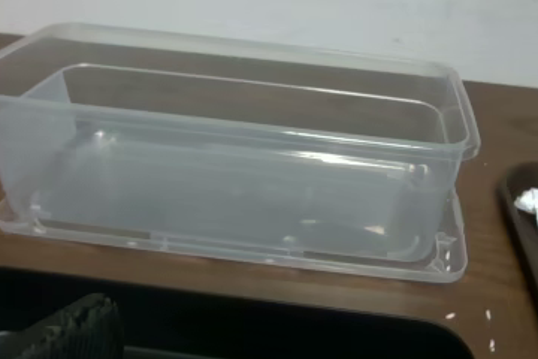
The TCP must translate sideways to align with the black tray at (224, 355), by 6 cm left.
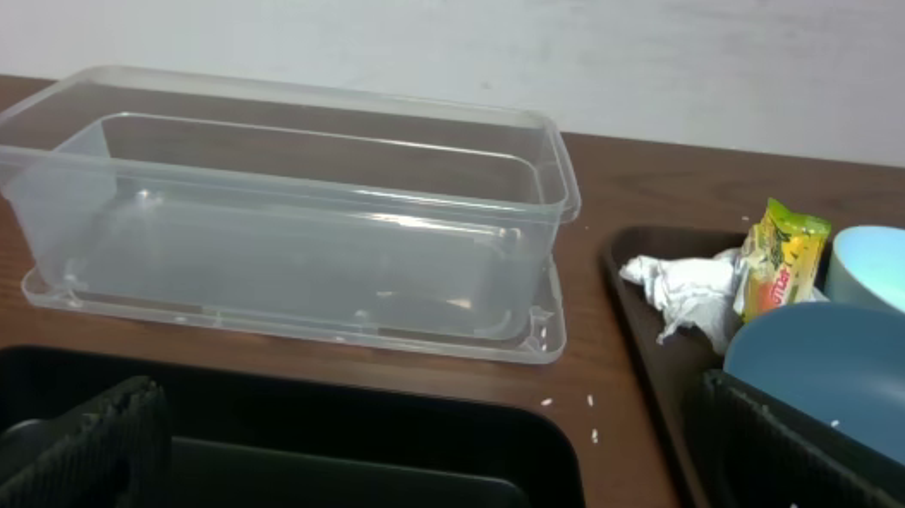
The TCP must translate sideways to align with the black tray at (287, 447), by 6 cm left.
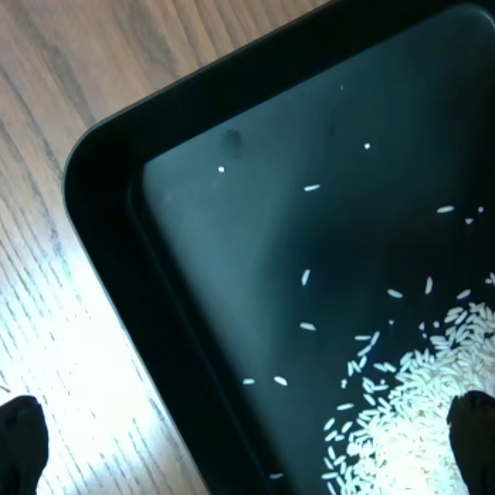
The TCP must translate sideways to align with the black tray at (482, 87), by 10 cm right.
